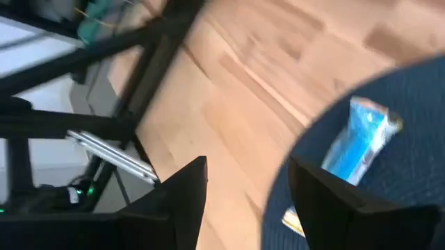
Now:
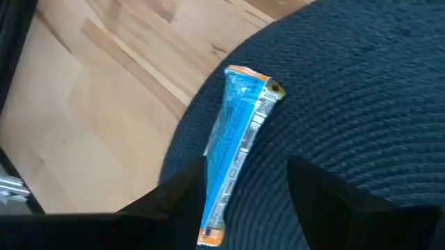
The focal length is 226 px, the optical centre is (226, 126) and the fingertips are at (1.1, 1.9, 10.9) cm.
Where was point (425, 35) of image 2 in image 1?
out of view
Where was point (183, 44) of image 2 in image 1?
[307, 77]
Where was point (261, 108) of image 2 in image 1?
[381, 137]
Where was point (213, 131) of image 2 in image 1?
[333, 148]
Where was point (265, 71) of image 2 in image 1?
[384, 106]
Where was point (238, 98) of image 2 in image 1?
[360, 125]
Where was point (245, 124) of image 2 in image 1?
[366, 146]
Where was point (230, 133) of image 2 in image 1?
[352, 152]
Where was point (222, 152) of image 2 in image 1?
[344, 164]
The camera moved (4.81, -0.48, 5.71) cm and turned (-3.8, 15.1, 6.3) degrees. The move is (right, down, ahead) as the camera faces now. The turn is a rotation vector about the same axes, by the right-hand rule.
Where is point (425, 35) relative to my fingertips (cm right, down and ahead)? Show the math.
Match in image 1: out of view, so can't triangulate
Depth by eye ≈ 11.6 cm
Right of the camera ≈ 10.4 cm
Down from the camera ≈ -4.7 cm
Offset = (right, down, depth) − fingertips = (10.4, -4.7, 11.6) − (1.1, 1.9, 10.9) = (9.3, -6.6, 0.7) cm
Between the fingers? no
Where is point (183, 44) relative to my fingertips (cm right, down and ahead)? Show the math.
Match in image 1: (307, 77)
Lens distortion: small
Without the rotation = (307, 77) rotated by (3.8, -15.1, -6.3) degrees = (239, 59)
Parallax in x = 239 − 183 = 56 px
Pixels from centre = 239 − 226 = 13 px
Depth = (focal length × move right − pixels from centre × move ahead) ÷ parallax = (226 × 4.81 − 13 × 5.71) ÷ 56 = (1087.06 − 74.23) ÷ 56 = 1012.83 ÷ 56 = 18.1 cm
Right of the camera = (x − centre x) × depth ÷ focal length = (183 − 226) × 18.1 ÷ 226 = -3.4 cm
Down from the camera = (y − centre y) × depth ÷ focal length = (44 − 126) × 18.1 ÷ 226 = -6.6 cm
Offset = (right, down, depth) − fingertips = (-3.4, -6.6, 18.1) − (1.1, 1.9, 10.9) = (-4.5, -8.5, 7.2) cm
Between the fingers? no
